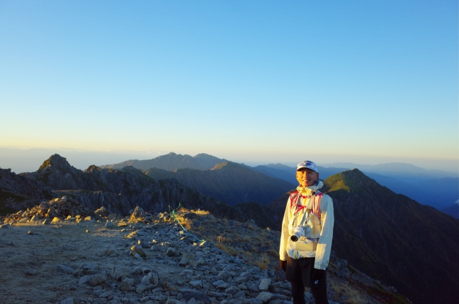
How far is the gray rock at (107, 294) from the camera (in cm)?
667.6
